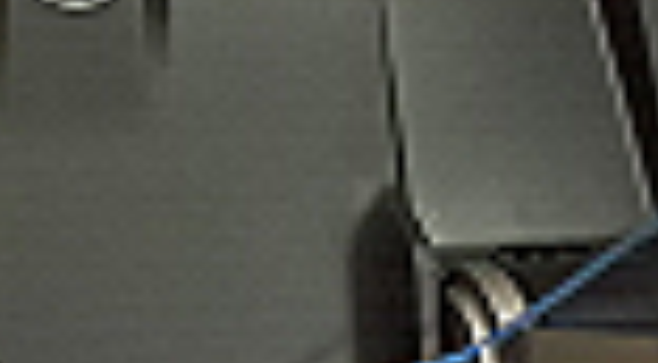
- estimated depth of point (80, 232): 414mm.
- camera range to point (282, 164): 434mm.
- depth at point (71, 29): 431mm.
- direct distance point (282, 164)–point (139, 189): 76mm.
